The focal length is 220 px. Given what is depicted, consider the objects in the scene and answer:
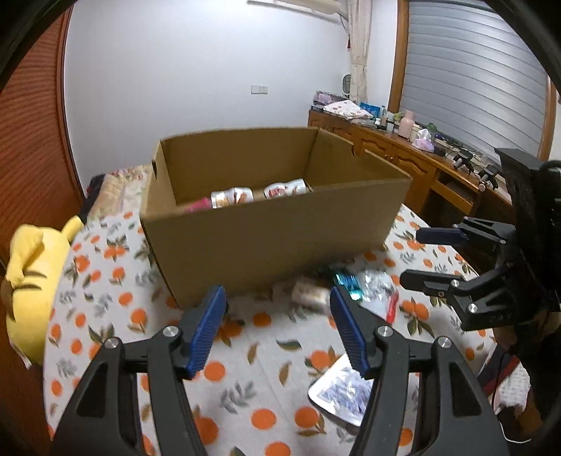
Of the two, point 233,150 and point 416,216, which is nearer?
point 233,150

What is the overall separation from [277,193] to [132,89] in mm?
1875

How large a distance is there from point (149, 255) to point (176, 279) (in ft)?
0.407

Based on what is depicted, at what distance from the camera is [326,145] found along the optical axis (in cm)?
37.7

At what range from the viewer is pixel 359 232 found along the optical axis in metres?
0.252

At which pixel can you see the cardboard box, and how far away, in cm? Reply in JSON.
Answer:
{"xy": [266, 241], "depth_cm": 18.7}

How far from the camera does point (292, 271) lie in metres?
0.240

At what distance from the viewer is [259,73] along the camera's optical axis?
5.311 ft

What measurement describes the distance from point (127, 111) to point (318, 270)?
6.678 feet

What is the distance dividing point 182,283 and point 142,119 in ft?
6.460

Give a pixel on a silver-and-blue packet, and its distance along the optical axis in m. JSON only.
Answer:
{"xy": [341, 395], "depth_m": 0.140}

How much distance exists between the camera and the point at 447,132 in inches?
45.68

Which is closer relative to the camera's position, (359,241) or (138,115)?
(359,241)

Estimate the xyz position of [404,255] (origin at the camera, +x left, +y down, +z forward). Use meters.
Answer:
(-0.203, 0.036, 0.302)

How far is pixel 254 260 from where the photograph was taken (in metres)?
0.197

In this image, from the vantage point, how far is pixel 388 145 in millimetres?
1312

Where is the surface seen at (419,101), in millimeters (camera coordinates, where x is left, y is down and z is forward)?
(-1212, -1121, 1289)

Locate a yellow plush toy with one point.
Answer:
(29, 280)

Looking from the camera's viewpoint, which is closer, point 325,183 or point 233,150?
point 233,150

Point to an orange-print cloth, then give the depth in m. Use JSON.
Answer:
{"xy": [241, 382], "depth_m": 0.153}

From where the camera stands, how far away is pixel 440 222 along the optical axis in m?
1.273
